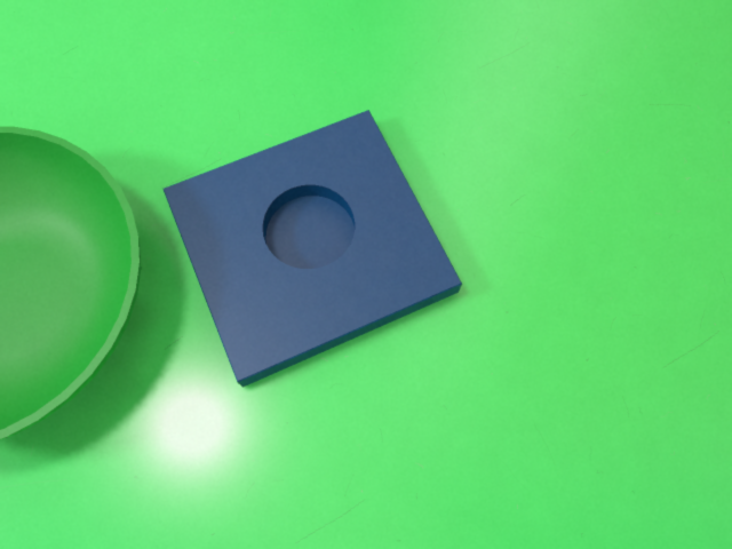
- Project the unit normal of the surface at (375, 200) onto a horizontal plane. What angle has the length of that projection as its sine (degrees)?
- 0 deg
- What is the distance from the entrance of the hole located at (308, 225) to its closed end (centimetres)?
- 1.1 cm
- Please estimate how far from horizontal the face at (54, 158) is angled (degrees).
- 64 deg
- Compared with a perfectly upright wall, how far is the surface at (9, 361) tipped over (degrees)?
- 90 deg
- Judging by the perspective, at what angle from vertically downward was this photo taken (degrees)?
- 20 deg
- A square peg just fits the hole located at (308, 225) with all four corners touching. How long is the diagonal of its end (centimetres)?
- 4.0 cm
